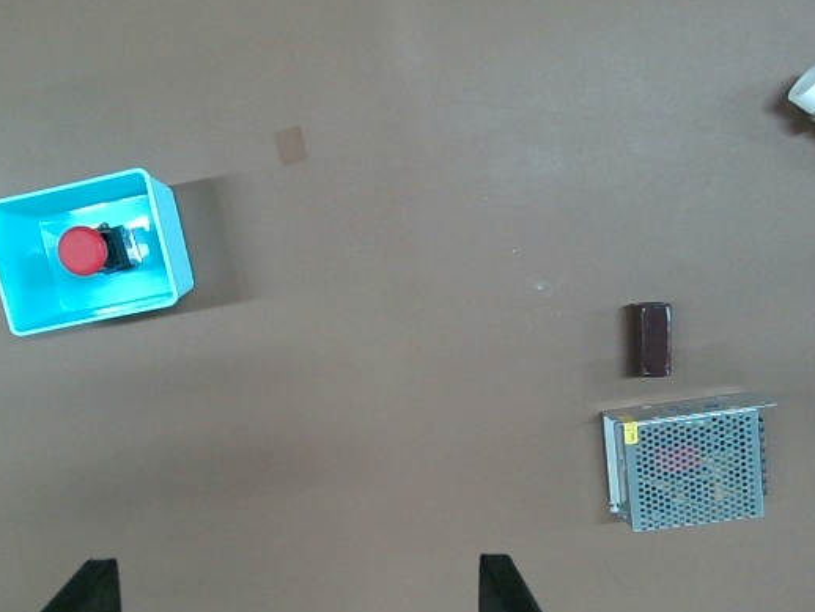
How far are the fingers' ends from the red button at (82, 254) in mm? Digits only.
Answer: 395
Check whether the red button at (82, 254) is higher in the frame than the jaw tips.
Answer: yes
